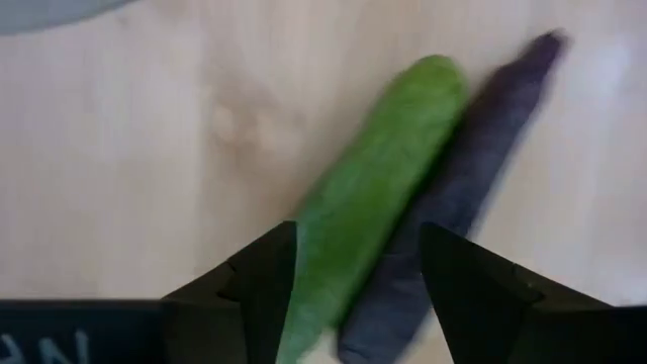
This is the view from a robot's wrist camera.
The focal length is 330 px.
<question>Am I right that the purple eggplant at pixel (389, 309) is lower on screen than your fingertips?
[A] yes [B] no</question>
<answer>[A]</answer>
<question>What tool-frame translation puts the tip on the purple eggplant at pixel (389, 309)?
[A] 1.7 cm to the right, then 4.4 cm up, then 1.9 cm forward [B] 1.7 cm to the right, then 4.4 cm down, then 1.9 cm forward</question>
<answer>[B]</answer>
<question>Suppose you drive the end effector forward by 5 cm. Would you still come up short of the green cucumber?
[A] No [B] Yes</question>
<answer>[A]</answer>
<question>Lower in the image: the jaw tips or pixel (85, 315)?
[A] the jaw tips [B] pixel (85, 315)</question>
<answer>[B]</answer>
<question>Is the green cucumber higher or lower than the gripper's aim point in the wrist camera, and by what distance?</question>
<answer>0.3 cm up.</answer>
